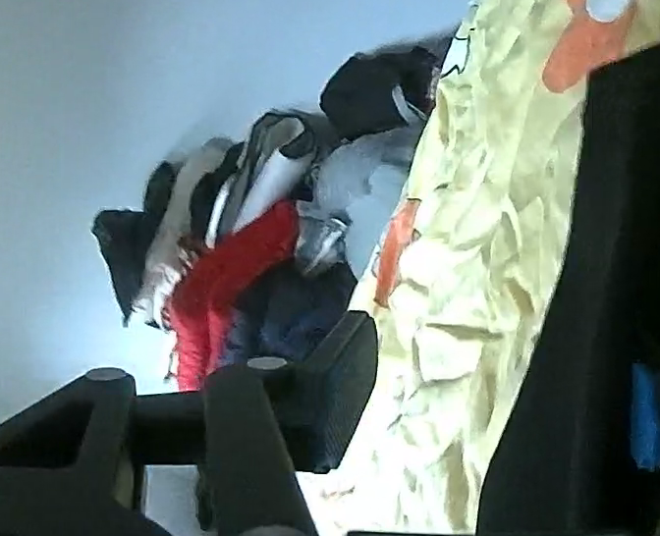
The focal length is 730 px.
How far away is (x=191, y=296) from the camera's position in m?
1.999

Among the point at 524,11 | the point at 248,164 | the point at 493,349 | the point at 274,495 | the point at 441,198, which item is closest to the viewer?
the point at 274,495

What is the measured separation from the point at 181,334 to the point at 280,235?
40.3 cm

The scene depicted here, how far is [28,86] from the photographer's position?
245.3cm

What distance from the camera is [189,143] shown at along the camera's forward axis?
249.2 cm

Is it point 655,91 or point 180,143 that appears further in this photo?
point 180,143

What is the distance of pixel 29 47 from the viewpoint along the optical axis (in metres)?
2.389

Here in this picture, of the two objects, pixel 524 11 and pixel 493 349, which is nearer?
pixel 493 349

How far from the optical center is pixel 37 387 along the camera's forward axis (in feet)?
10.052

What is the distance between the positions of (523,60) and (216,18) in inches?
84.30

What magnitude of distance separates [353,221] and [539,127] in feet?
5.823

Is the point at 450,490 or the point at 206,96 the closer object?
the point at 450,490

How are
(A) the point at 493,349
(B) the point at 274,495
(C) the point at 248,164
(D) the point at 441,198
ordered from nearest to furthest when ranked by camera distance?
(B) the point at 274,495 < (A) the point at 493,349 < (D) the point at 441,198 < (C) the point at 248,164

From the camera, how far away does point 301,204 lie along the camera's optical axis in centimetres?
218.0

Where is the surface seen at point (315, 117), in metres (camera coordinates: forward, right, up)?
(2.385, -0.053, 0.491)

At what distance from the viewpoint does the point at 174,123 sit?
246.2 cm

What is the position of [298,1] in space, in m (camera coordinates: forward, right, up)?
(2.224, -0.122, 0.833)

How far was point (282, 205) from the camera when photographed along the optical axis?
7.123 ft

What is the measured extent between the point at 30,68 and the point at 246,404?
2.663 meters

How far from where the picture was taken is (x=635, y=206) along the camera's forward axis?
0.404 feet

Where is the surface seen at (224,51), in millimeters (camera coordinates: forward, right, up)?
(2330, -364, 694)

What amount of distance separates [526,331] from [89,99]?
2.475 metres

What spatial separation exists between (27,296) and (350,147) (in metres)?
1.593
